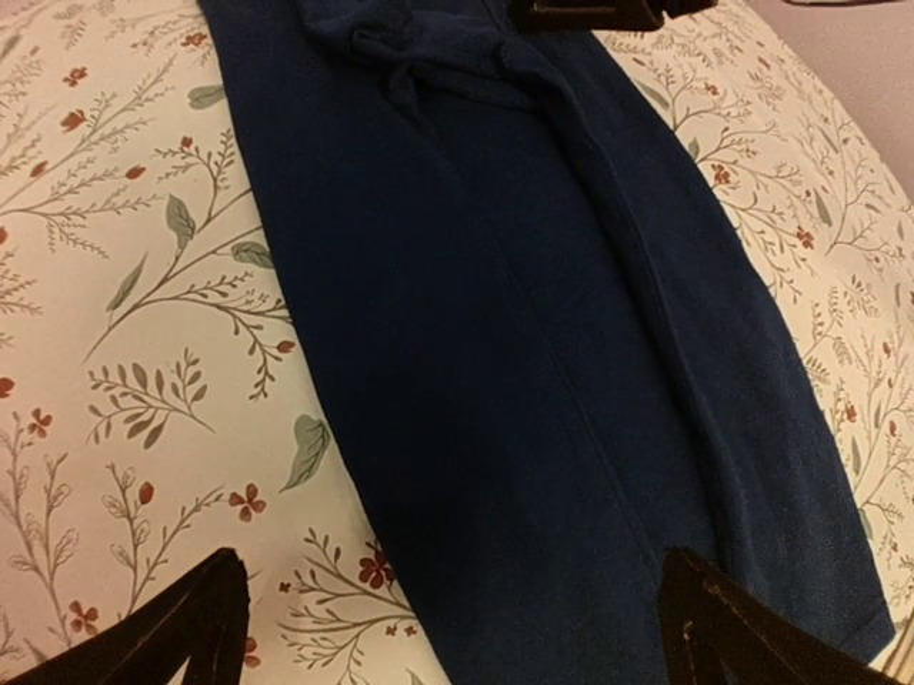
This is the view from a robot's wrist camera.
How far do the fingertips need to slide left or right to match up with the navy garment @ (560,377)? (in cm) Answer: 4.1 to the right
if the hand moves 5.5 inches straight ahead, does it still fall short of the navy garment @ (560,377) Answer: No
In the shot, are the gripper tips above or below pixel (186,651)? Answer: Above
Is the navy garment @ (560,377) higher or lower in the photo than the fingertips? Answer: Higher
